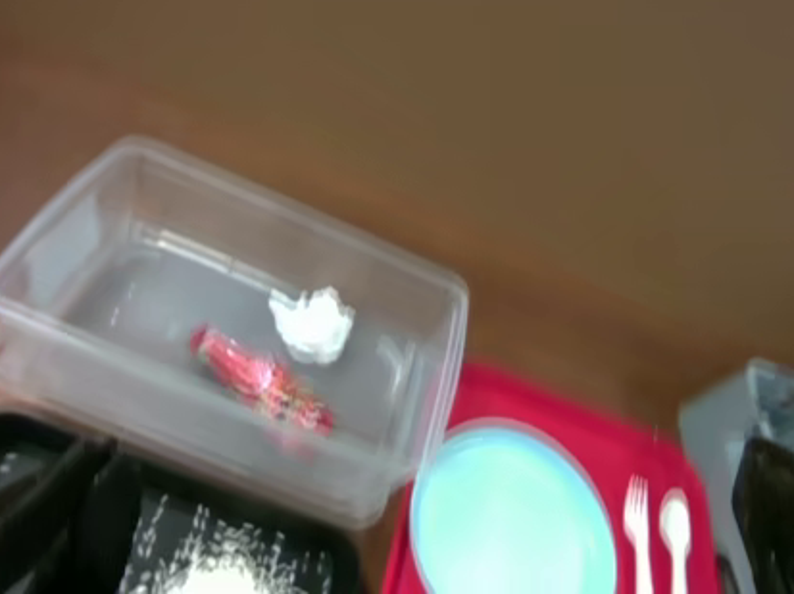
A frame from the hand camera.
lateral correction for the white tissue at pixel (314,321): Left.
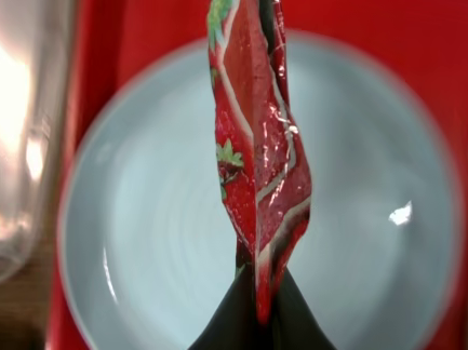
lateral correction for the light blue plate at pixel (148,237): Left.
